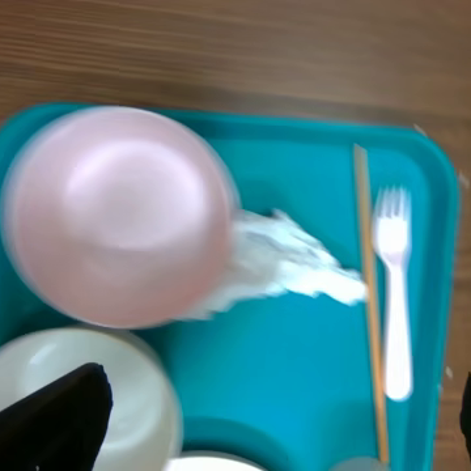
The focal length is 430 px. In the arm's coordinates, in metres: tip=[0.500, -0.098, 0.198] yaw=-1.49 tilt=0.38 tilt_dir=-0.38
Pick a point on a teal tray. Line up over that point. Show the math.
Teal tray: at (267, 364)
Going straight down, the gripper lands at: (236, 258)
Offset right in the image ≈ 0.023 m
Offset up in the image ≈ -0.082 m
Image right, in the arm's axes = (cos(yaw), sin(yaw)) = (cos(-1.49), sin(-1.49)) = (0.081, -0.997)
Image up, in the arm's axes = (-sin(yaw), cos(yaw)) = (0.997, 0.081)
Move = offset right * image right + offset up * image up = 0.023 * (0.081, -0.997) + (-0.082) * (0.997, 0.081) = (-0.080, -0.030) m
New position = tip + move = (0.500, -0.098) + (-0.080, -0.030) = (0.420, -0.128) m
Length of the move = sqrt((-0.080)^2 + (-0.030)^2) = 0.085 m
Already lined up (within 0.02 m)? 0.085 >= 0.02, so no
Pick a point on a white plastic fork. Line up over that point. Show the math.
White plastic fork: at (393, 209)
Going straight down, the gripper lands at: (236, 258)
Offset right in the image ≈ 0.111 m
Offset up in the image ≈ 0.029 m
Image right, in the arm's axes = (cos(yaw), sin(yaw)) = (cos(-1.49), sin(-1.49)) = (0.081, -0.997)
Image up, in the arm's axes = (-sin(yaw), cos(yaw)) = (0.997, 0.081)
Move = offset right * image right + offset up * image up = 0.111 * (0.081, -0.997) + 0.029 * (0.997, 0.081) = (0.038, -0.108) m
New position = tip + move = (0.500, -0.098) + (0.038, -0.108) = (0.538, -0.206) m
Length of the move = sqrt(0.038^2 + (-0.108)^2) = 0.114 m
Already lined up (within 0.02 m)? 0.114 >= 0.02, so no
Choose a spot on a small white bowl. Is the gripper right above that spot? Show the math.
Small white bowl: at (143, 442)
Going straight down, the gripper lands at: (236, 258)
Offset right in the image ≈ -0.062 m
Offset up in the image ≈ -0.126 m
Image right, in the arm's axes = (cos(yaw), sin(yaw)) = (cos(-1.49), sin(-1.49)) = (0.081, -0.997)
Image up, in the arm's axes = (-sin(yaw), cos(yaw)) = (0.997, 0.081)
Move = offset right * image right + offset up * image up = -0.062 * (0.081, -0.997) + (-0.126) * (0.997, 0.081) = (-0.131, 0.052) m
New position = tip + move = (0.500, -0.098) + (-0.131, 0.052) = (0.369, -0.046) m
Length of the move = sqrt((-0.131)^2 + 0.052^2) = 0.141 m
Lined up (within 0.02 m)? 0.141 >= 0.02, so no
